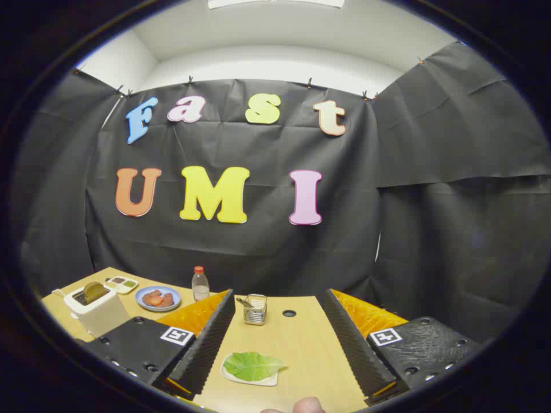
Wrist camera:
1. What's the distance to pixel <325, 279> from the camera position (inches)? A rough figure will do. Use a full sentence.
From the viewpoint of this photo, pixel <325, 279> is 37 inches away.
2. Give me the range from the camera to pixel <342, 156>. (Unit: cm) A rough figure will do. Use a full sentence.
From the lens, pixel <342, 156> is about 91 centimeters away.
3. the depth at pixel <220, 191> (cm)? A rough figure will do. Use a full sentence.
Measured from the camera, pixel <220, 191> is 91 centimeters away.
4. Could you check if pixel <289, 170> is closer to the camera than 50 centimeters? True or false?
false
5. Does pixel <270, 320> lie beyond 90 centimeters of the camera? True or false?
false
